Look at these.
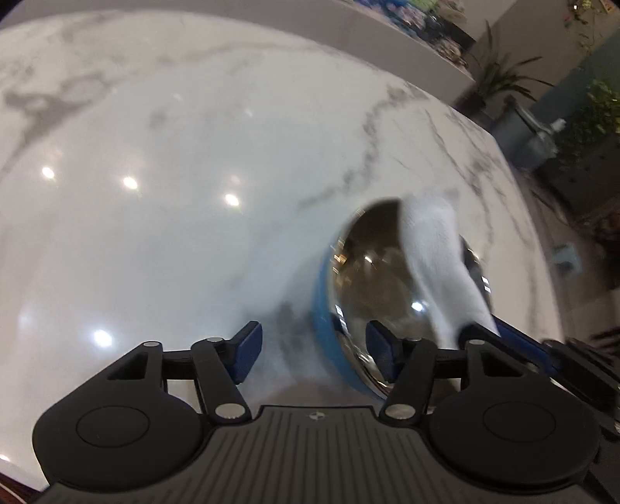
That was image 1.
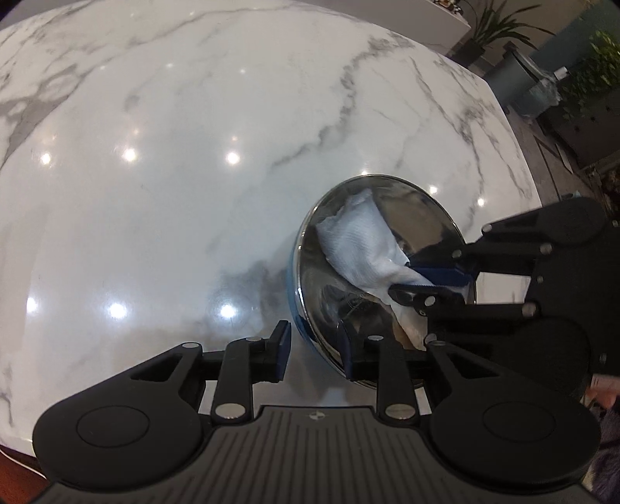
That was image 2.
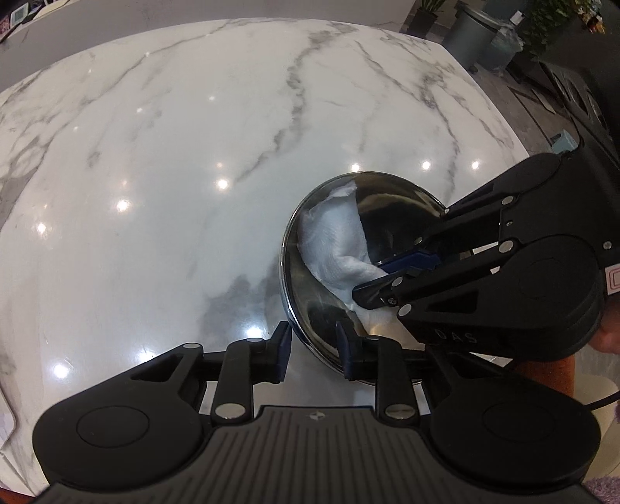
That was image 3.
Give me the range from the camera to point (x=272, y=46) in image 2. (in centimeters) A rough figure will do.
It's 26 centimetres away.
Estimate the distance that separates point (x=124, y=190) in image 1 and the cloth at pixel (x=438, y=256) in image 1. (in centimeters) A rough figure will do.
21 centimetres or so.
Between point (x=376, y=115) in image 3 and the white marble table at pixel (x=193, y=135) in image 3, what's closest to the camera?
The white marble table at pixel (x=193, y=135) in image 3 is closer.
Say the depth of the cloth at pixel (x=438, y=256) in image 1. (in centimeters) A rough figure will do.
I'd estimate 15 centimetres.
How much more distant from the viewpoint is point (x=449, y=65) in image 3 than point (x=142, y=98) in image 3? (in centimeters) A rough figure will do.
It's 19 centimetres deeper.
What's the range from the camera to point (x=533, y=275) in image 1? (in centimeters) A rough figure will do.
Roughly 37 centimetres.
